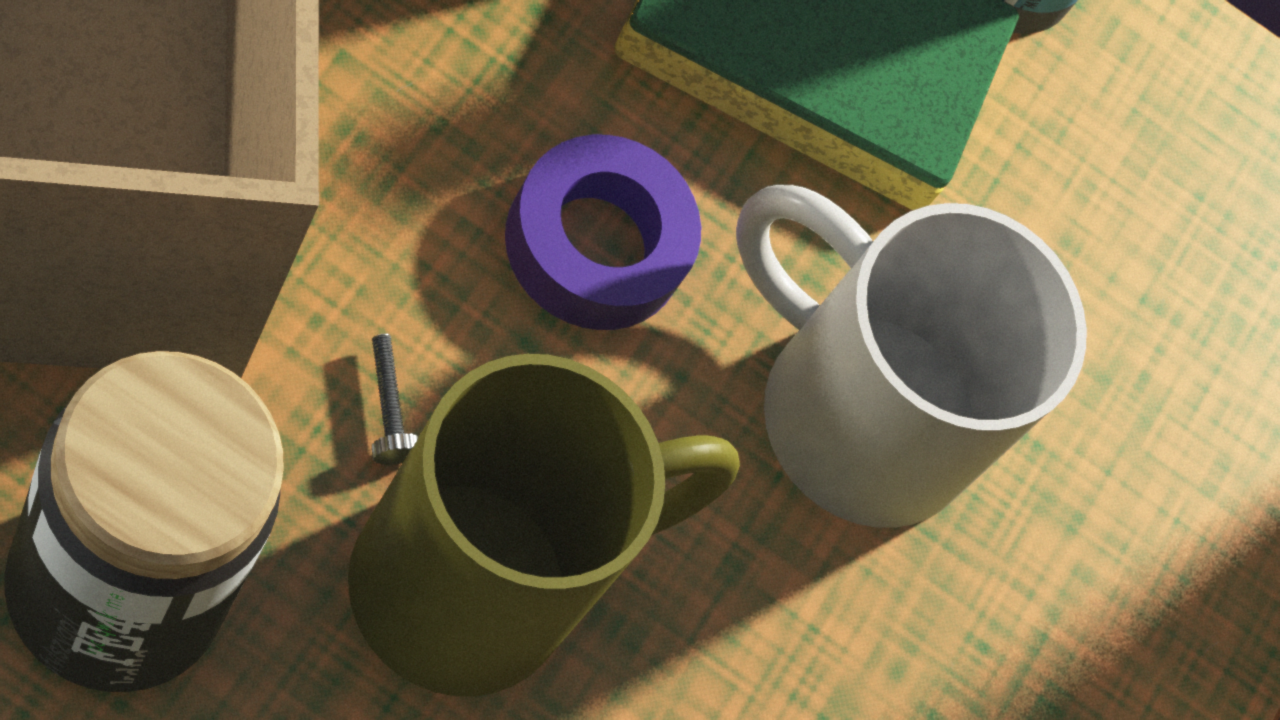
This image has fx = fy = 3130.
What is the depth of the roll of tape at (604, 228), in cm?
98.3
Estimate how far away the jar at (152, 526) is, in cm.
79.2
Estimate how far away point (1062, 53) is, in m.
1.043
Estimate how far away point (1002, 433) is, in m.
0.889
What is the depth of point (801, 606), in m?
0.939
